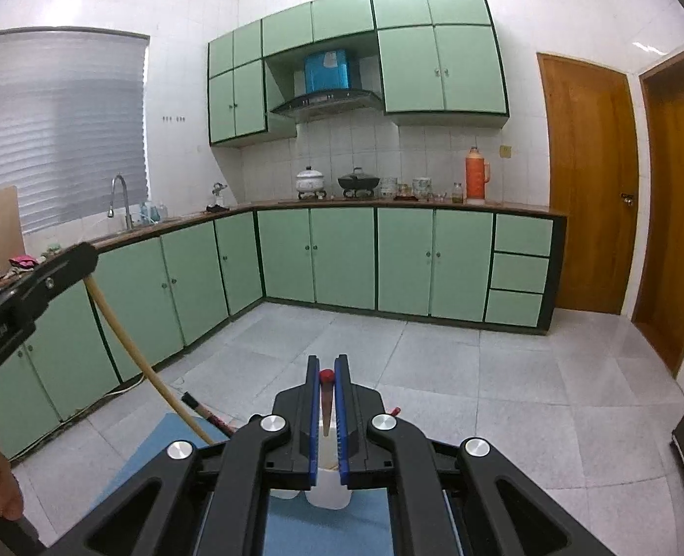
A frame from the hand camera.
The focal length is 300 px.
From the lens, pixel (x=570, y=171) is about 1672 millimetres away.
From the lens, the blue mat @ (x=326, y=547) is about 275 millimetres away.
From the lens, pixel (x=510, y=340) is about 1644 millimetres away.
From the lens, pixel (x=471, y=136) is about 1914 millimetres away.
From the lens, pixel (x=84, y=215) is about 1345 millimetres away.
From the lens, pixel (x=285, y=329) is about 1952 millimetres away.
